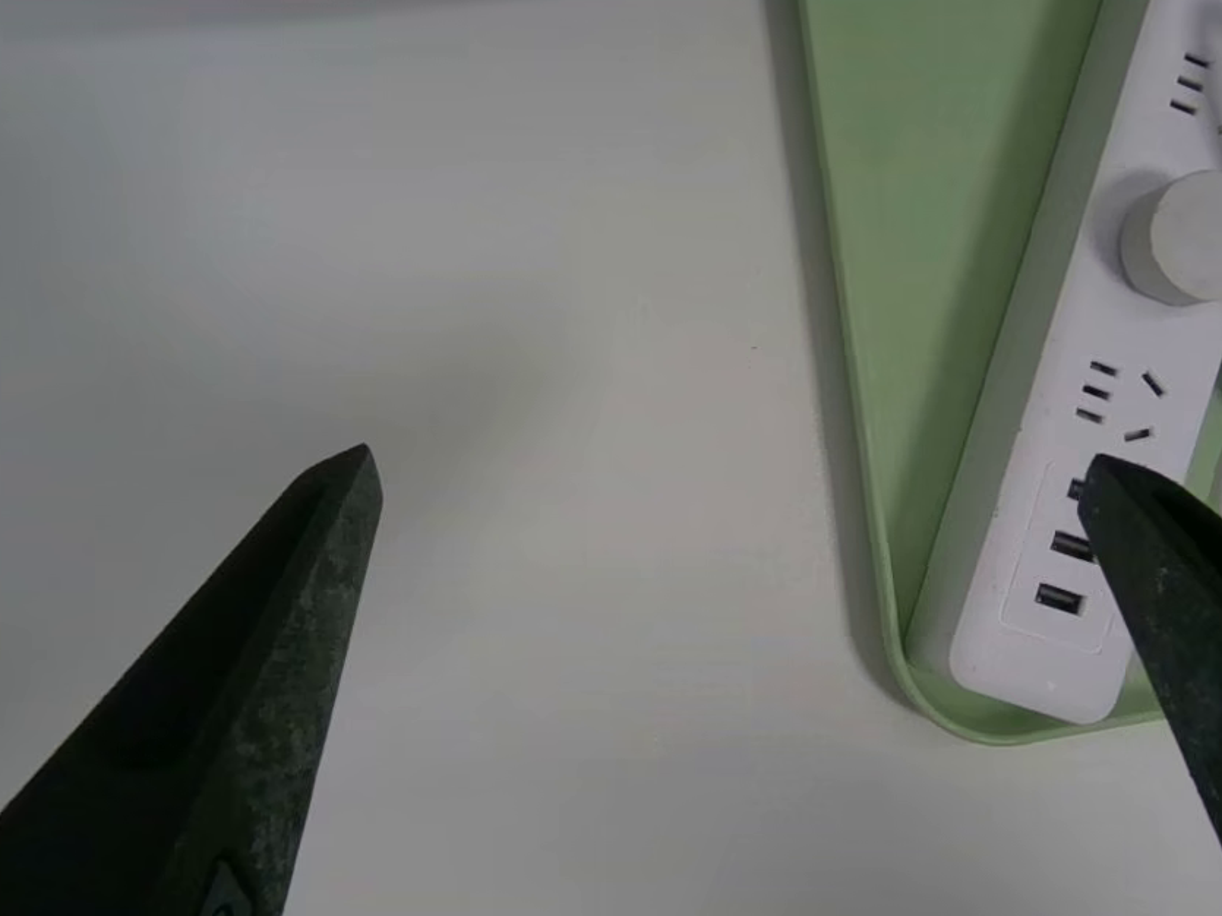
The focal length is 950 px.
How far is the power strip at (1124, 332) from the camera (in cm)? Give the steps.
Physical size ~ 5.5 cm
Edge pixels: (1011, 298), (1220, 362)
Size in the image = sqrt((1220 - 1011)**2 + (362 - 298)**2) = 219 px
Depth = focal length * physical size / size in the image = 950 * 5.5 / 219 = 23.9 cm
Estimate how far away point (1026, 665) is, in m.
0.24
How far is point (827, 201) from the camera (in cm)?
26.2
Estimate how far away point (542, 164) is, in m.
0.26
